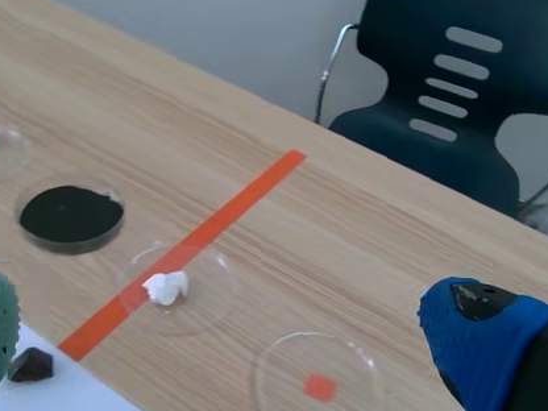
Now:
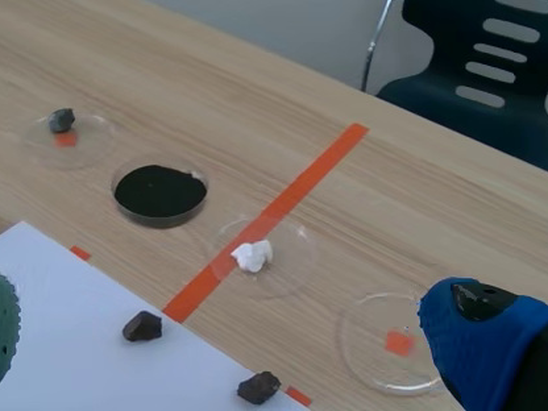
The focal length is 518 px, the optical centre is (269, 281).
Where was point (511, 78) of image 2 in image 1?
[463, 113]
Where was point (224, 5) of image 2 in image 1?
[178, 27]
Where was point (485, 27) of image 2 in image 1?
[436, 62]
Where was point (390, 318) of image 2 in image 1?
[312, 359]
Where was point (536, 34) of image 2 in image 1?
[486, 72]
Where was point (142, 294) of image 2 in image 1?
[38, 327]
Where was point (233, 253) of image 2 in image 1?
[145, 284]
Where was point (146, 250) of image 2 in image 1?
[48, 278]
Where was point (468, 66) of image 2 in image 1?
[421, 100]
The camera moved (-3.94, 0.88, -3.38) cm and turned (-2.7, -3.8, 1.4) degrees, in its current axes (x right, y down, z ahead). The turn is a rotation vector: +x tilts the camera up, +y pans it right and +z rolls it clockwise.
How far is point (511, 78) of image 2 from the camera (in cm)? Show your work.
In image 1: (463, 113)
Lens distortion: small
With the camera's turn undone = (463, 113) rotated by (2.7, 3.8, -1.4) degrees = (502, 75)
Shift in x = 502 - 511 = -9 px, too small to triangulate
Depth ≈ 111.2 cm
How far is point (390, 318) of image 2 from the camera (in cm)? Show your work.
In image 1: (312, 359)
Lens distortion: small
With the camera's turn undone = (312, 359) rotated by (2.7, 3.8, -1.4) degrees = (348, 333)
Shift in x = 348 - 390 = -42 px
Pixels from centre = 348 - 269 = 79 px
Depth = (focal length × move right - pixels from centre × move ahead) / shift = (518 × (-3.94) - 79 × (-3.38)) / (-42) = (-2040.92 - (-267.02)) / (-42) = -1773.9 / (-42) = 42.2 cm
